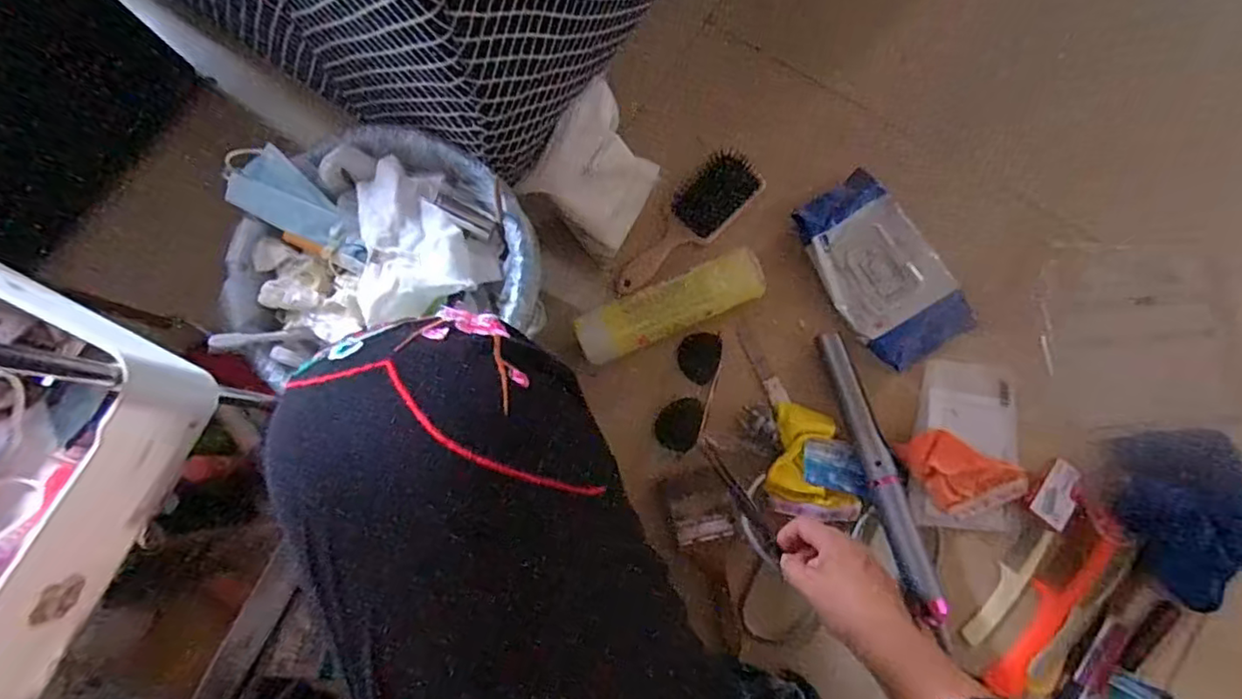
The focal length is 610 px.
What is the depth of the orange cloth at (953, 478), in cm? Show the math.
Endpoints: (895, 445), (1012, 501)
Physical span ≈ 13.4 cm
Span in the image = √((1012 - 895)² + (501 - 445)²) = 130 px
Distance = focal length × physical span / span in the image = 610 × 13.4 / 130 = 62.9 cm
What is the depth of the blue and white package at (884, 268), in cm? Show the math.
Endpoints: (819, 194), (934, 352)
Physical span ≈ 21.6 cm
Span in the image = √((934 - 819)² + (352 - 194)²) = 195 px
Distance = focal length × physical span / span in the image = 610 × 21.6 / 195 = 67.6 cm
